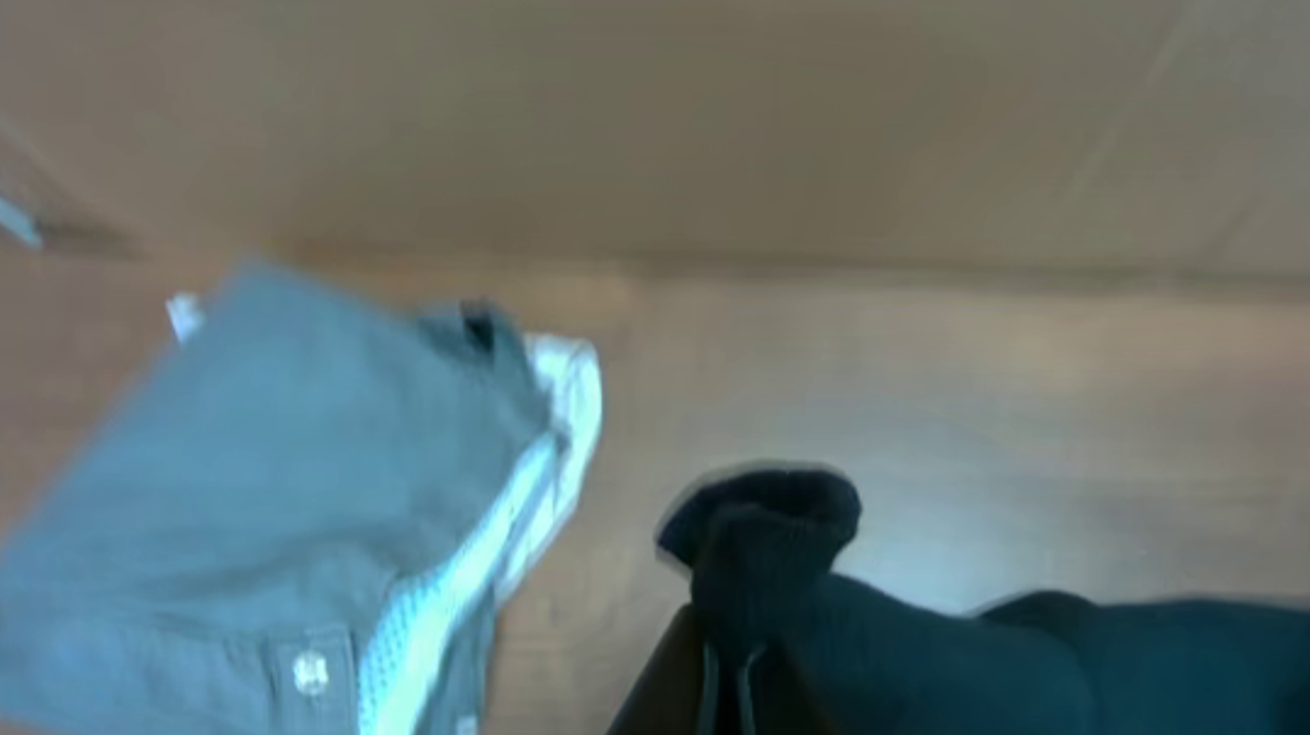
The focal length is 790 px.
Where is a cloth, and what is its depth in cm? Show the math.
Pixel: (303, 512)
Edge pixels: (82, 456), (498, 600)
Size in the image = √((498 − 82)² + (600 − 456)²) = 440 px
Actual size ≈ 24.8 cm
Depth = focal length × actual size / size in the image = 790 × 24.8 / 440 = 44.5 cm
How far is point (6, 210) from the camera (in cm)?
58.3
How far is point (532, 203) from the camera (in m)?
0.543
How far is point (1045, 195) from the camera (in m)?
0.519
